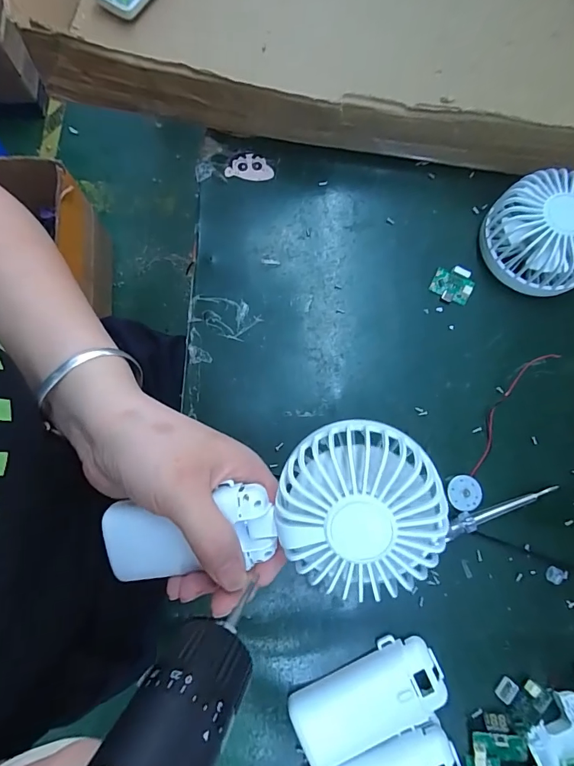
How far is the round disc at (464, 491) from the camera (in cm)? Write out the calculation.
Endpoints: (464, 474), (464, 512)
Physical size: about 2.6 cm
Size in the image = 512 - 474 = 38 px
Focal length: about 420 px
Depth = focal length * physical size / size in the image = 420 * 2.6 / 38 = 28.7 cm
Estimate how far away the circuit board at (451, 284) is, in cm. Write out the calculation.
Endpoints: (433, 276), (471, 293)
Physical size: about 3.2 cm
Size in the image = sqrt((471 - 433)^2 + (293 - 276)^2) = 42 px
Depth = focal length * physical size / size in the image = 420 * 3.2 / 42 = 32.0 cm
